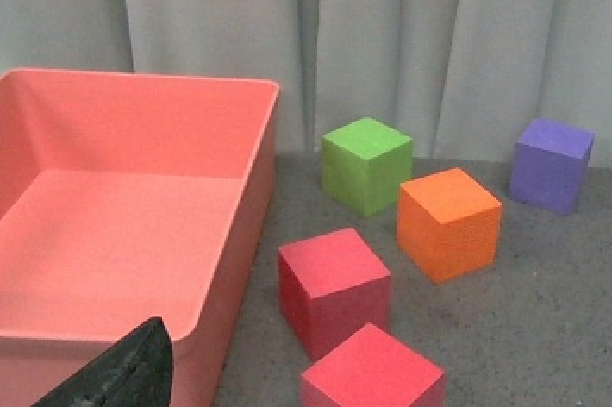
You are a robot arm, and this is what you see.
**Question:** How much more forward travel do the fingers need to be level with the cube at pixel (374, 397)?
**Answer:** About 7.8 in.

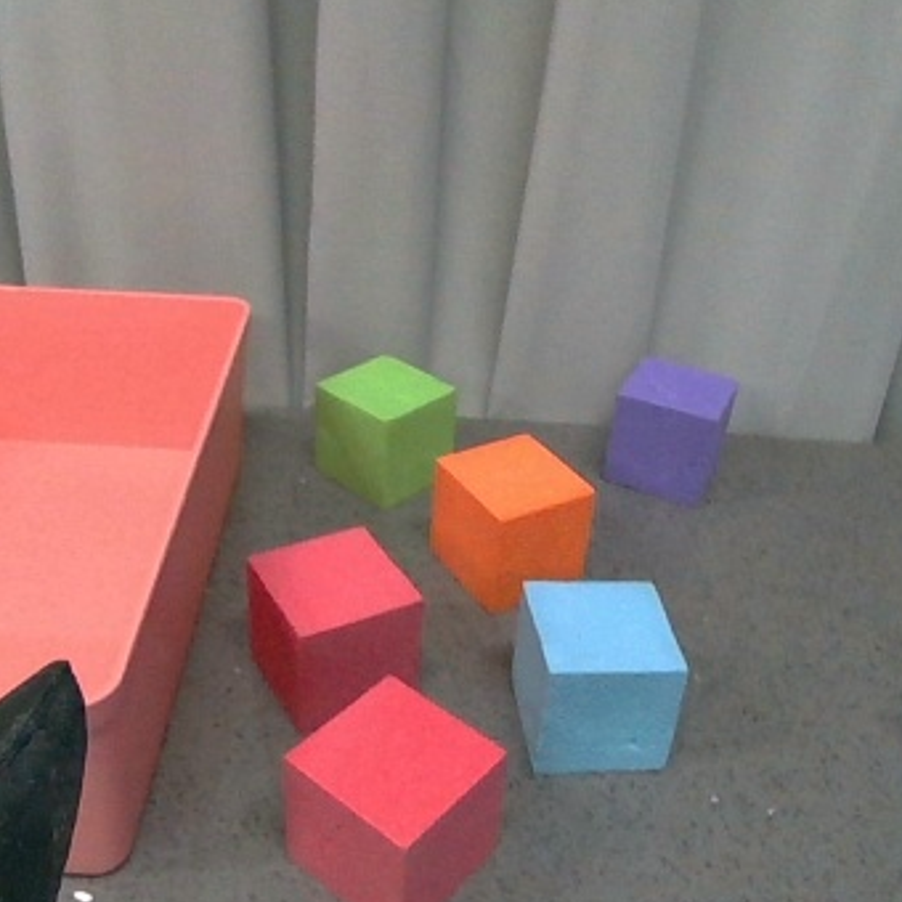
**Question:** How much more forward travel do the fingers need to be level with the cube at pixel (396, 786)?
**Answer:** About 7.8 in.

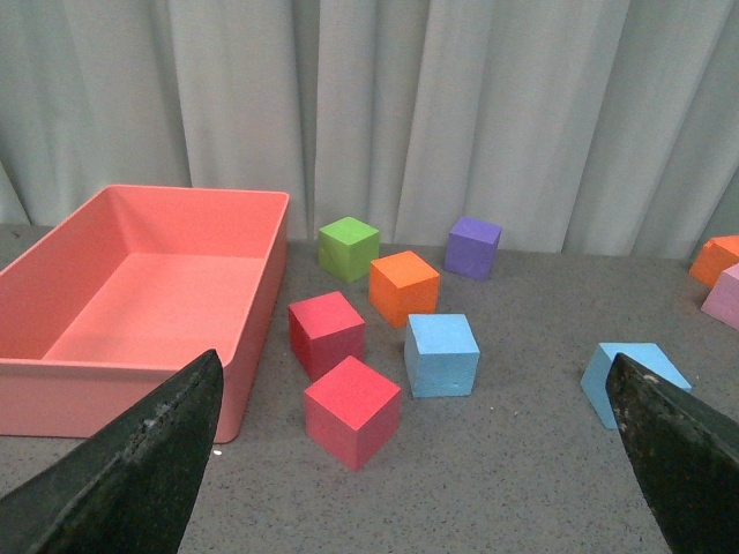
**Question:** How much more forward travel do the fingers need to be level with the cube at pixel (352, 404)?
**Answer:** About 7.8 in.

